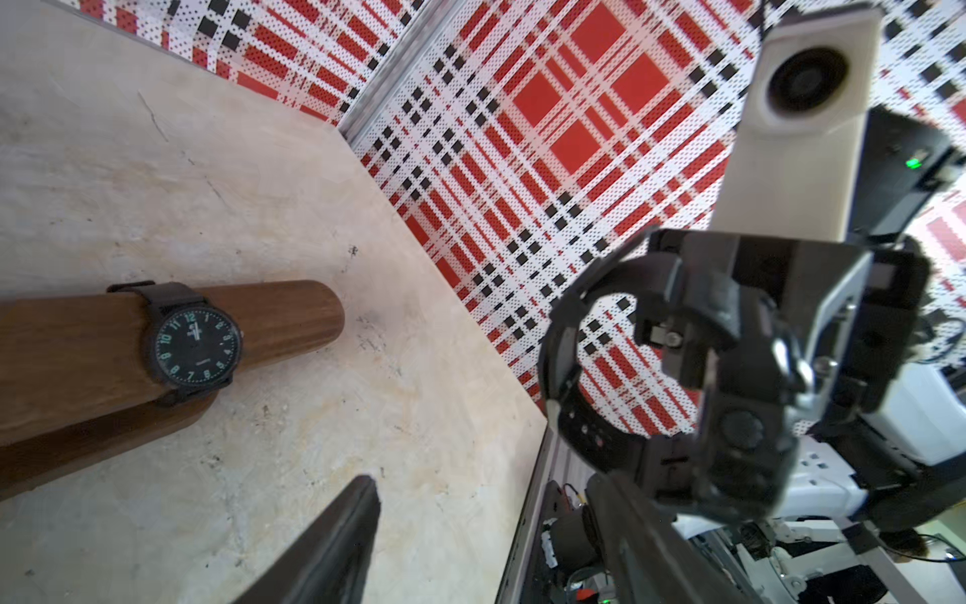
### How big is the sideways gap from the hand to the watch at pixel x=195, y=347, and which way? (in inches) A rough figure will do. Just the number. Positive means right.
-6

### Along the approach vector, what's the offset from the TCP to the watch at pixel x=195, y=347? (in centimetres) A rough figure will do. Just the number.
8

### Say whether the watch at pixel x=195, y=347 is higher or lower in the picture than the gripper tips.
higher

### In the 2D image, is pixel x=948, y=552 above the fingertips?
no

